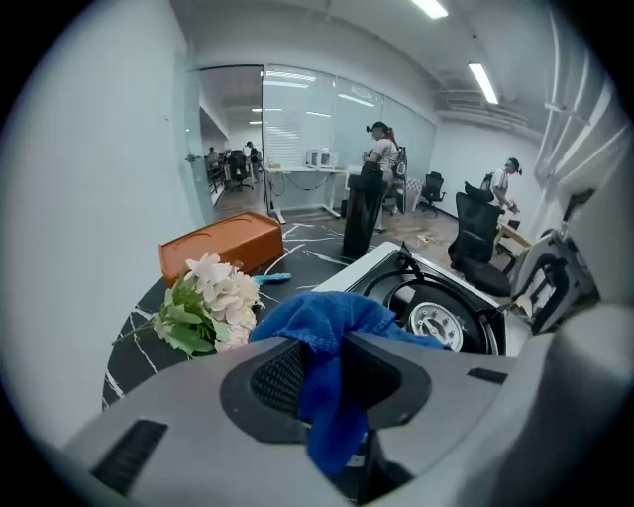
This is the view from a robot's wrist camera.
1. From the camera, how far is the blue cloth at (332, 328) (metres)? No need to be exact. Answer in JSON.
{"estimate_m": 0.10}
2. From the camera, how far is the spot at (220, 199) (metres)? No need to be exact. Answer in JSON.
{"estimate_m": 3.10}
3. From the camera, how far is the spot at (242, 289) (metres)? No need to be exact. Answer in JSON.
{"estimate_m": 0.20}
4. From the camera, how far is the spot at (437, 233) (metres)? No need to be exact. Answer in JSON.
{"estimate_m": 2.27}
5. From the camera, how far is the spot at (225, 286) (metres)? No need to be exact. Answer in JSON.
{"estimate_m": 0.16}
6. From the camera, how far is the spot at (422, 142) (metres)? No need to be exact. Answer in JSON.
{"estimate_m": 2.68}
